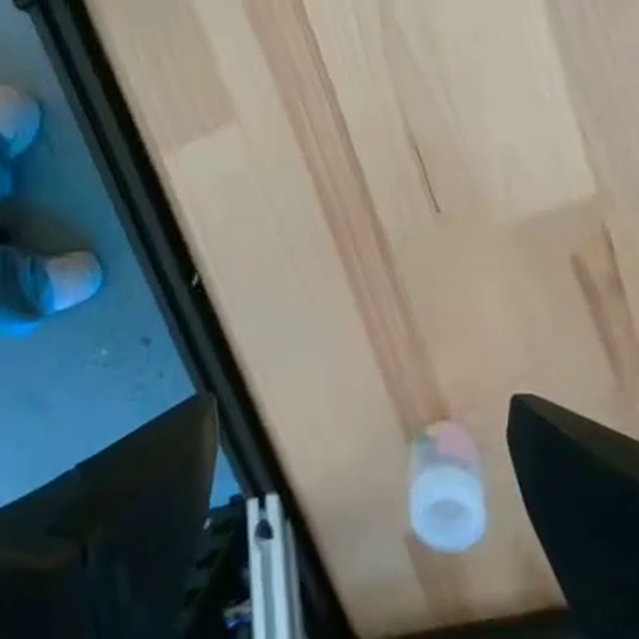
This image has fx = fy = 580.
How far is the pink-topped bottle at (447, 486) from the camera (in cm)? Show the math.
Real size ≈ 3.3 cm
Endpoints: (409, 486), (485, 486)
Apparent size = 485 - 409 = 76 px
Depth = focal length · real size / apparent size = 580 · 3.3 / 76 = 25.2 cm
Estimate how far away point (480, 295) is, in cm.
27.4
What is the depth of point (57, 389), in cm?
130.4
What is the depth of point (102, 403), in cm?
129.3
